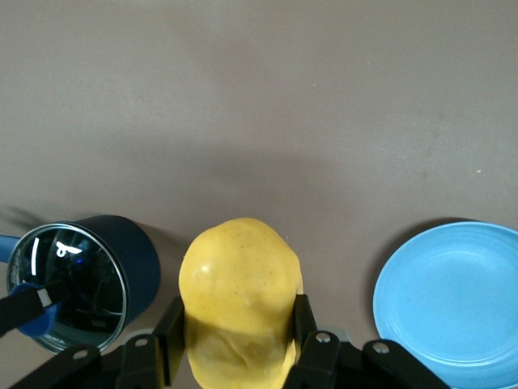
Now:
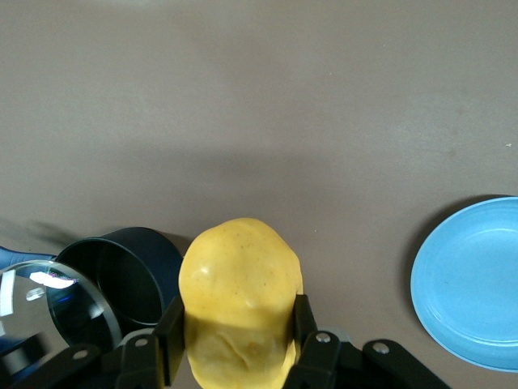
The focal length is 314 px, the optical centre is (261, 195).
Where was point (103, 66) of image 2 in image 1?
[92, 54]
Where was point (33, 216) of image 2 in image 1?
[8, 198]
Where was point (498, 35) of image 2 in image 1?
[475, 65]
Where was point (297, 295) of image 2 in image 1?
on the gripper
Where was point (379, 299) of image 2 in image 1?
[343, 310]
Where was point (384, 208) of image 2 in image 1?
[356, 221]
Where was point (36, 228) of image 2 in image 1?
[9, 209]
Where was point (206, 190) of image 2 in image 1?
[184, 188]
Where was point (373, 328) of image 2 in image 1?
hidden
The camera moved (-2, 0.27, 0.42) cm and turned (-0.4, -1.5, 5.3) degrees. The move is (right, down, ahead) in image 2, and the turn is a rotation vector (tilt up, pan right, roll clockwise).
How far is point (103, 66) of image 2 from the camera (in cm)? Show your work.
Same point in image 1: (92, 54)
Lens distortion: small
With the camera's turn undone = (92, 54) rotated by (0.4, 1.5, -5.3) degrees = (90, 69)
Shift in x = 90 - 103 = -13 px
Pixels from centre = 90 - 261 = -171 px
Depth = (focal length * move right - pixels from centre * move ahead) / shift = (314 * (-2) - (-171) * 0.42) / (-13) = (-628 - (-71.82)) / (-13) = -556.18 / (-13) = 42.8 cm
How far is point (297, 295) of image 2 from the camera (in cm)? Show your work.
Same point in image 1: it moves with the camera, so can't triangulate
Depth by eye ~ 15.3 cm
